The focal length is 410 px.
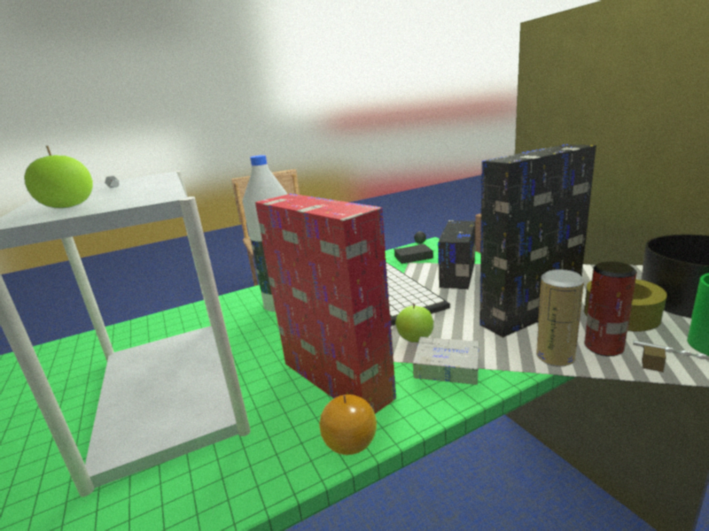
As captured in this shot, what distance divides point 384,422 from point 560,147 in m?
0.517

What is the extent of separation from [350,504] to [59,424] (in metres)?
1.125

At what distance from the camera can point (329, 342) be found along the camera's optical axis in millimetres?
540

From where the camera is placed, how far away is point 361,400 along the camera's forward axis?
48.7 cm

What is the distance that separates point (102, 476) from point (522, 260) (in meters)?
0.635

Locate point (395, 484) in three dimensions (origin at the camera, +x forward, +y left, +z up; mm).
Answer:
(1387, -139, -739)

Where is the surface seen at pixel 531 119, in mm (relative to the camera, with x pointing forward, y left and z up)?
(1195, -513, 423)

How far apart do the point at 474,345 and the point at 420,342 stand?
0.081m

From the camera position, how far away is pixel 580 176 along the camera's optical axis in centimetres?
66.0

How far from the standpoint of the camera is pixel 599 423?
1.245m

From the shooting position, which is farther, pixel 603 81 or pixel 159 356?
pixel 603 81

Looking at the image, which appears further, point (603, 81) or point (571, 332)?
point (603, 81)

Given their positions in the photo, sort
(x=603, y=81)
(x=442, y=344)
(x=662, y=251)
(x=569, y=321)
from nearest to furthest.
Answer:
(x=569, y=321) → (x=442, y=344) → (x=662, y=251) → (x=603, y=81)

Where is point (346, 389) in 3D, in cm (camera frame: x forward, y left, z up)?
(54.5, 1.1, -16.5)

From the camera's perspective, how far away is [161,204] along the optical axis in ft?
1.373

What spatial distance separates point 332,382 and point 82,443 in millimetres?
340

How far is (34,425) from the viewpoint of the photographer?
59.2 cm

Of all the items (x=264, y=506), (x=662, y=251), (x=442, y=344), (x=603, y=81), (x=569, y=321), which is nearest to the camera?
(x=264, y=506)

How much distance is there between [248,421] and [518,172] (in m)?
0.514

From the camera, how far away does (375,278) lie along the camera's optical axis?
1.602 ft

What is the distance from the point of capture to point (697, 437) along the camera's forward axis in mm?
1001

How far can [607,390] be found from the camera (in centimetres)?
119.3

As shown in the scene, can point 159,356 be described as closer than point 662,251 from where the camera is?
Yes
